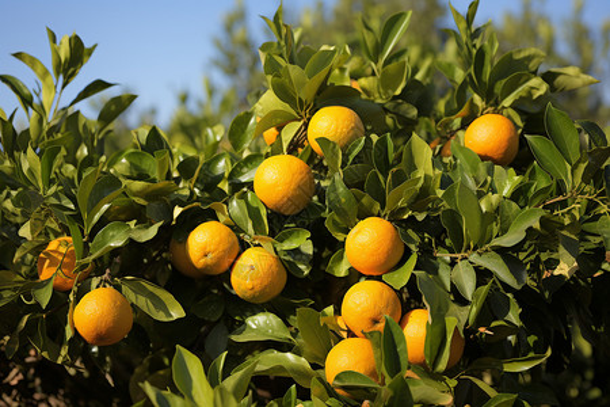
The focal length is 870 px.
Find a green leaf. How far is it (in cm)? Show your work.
Position in the image: (281, 366)
Endpoints: (235, 368), (316, 373)
Size in pixels = sqrt((316 - 235)^2 + (373 - 368)^2) = 81 px
Actual size: about 10.3 cm
Depth = focal length * actual size / size in pixels = 870 * 10.3 / 81 = 110.6 cm
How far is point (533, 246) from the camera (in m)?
1.128
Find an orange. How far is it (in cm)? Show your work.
Position in the image: (369, 307)
Endpoints: (343, 318), (396, 295)
Size in pixels = sqrt((396 - 343)^2 + (318 - 295)^2) = 58 px
Actual size: about 7.1 cm
Depth = focal length * actual size / size in pixels = 870 * 7.1 / 58 = 106.5 cm
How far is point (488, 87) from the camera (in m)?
1.317
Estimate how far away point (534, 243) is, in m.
1.119
